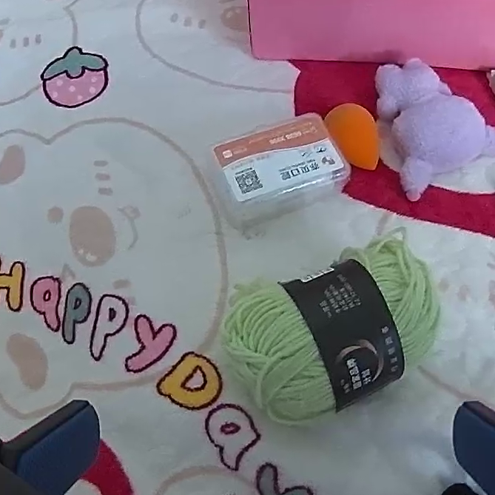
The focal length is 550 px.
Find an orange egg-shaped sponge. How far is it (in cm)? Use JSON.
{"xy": [351, 140], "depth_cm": 39.3}
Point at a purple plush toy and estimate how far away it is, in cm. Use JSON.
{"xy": [436, 129], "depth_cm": 38.3}
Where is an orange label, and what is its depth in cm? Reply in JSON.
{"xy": [277, 177], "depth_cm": 36.9}
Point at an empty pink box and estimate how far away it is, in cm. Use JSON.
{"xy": [407, 21], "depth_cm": 40.6}
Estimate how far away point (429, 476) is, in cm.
30.1
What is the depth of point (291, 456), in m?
0.302
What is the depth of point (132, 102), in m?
0.433
